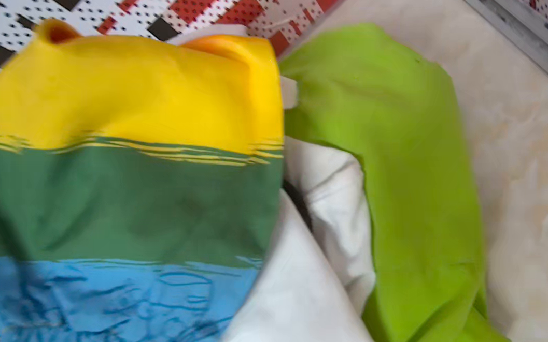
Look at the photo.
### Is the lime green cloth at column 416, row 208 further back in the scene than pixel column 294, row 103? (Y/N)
N

